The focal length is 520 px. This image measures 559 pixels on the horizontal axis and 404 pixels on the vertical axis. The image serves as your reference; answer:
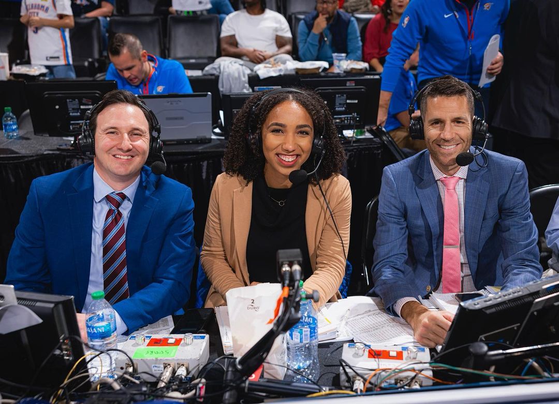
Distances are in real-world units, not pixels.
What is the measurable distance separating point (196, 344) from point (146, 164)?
102cm

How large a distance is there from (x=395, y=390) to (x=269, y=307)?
0.45m

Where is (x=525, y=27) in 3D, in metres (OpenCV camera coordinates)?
(1.66, -1.18, 3.52)

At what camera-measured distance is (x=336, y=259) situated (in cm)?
210

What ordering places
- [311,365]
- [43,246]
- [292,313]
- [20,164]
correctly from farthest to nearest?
[20,164] → [43,246] → [311,365] → [292,313]

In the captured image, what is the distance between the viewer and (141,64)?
390cm

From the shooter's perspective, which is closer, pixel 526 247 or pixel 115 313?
pixel 115 313

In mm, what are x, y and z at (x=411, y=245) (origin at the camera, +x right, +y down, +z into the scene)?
(543, 180, 2139)

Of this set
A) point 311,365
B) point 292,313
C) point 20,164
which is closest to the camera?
point 292,313

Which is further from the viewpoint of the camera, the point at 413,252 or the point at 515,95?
the point at 515,95

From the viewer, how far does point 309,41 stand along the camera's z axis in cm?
566

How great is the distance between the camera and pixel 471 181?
206 centimetres

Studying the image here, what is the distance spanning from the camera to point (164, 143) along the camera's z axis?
11.1ft

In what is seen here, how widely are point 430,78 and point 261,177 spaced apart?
2.06 meters

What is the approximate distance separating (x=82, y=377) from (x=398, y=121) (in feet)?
10.9

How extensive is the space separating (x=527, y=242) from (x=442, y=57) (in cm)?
209

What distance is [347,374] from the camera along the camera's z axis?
1.34 meters

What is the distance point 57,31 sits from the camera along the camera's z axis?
534 centimetres

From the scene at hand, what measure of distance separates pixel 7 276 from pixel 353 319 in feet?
4.18

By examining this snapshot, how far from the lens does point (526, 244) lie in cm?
199

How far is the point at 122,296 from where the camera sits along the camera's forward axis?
1.98 metres

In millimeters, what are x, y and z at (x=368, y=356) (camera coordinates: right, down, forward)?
(237, 410, 1382)
